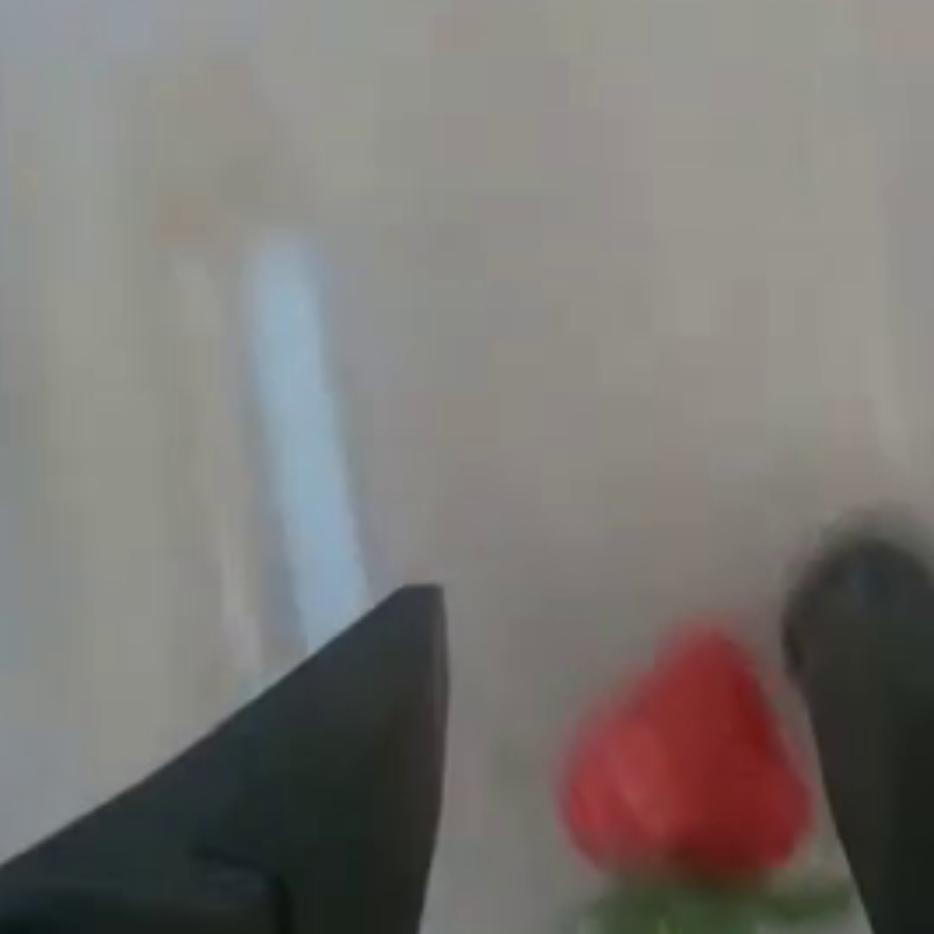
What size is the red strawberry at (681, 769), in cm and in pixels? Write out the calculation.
Real span ≈ 3.0 cm
Endpoints: (566, 817), (779, 729)
Span in the image = √((779 − 566)² + (817 − 729)²) = 230 px
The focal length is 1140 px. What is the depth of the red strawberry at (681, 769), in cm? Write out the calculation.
Distance = focal length × real span / span in the image = 1140 × 3.0 / 230 = 14.9 cm
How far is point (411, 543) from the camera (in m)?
0.181
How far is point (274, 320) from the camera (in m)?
0.189
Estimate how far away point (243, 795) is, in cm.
6.6
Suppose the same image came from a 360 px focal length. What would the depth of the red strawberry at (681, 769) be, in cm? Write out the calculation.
Distance = focal length × real span / span in the image = 360 × 3.0 / 230 = 4.7 cm
